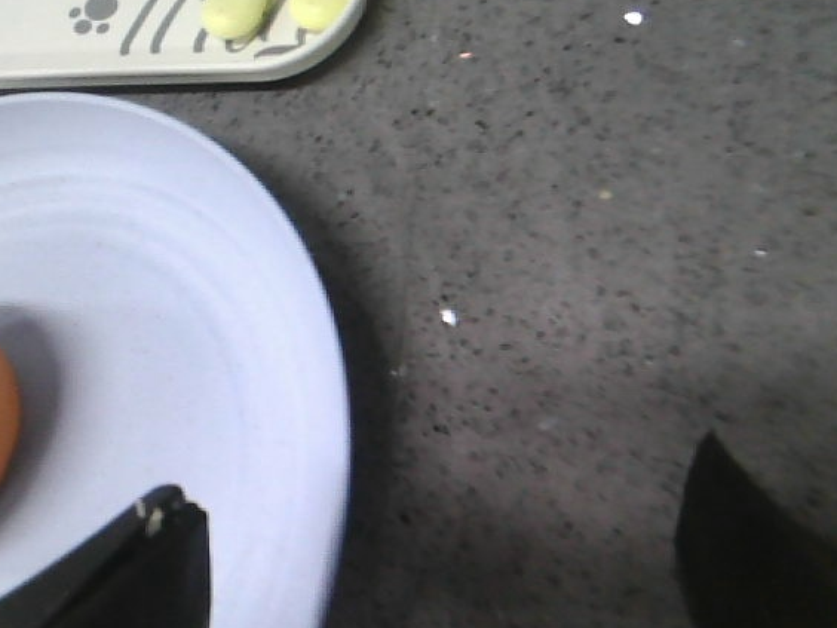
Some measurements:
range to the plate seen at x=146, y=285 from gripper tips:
14.2 centimeters
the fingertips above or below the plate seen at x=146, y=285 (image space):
below
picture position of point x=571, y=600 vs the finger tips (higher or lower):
lower
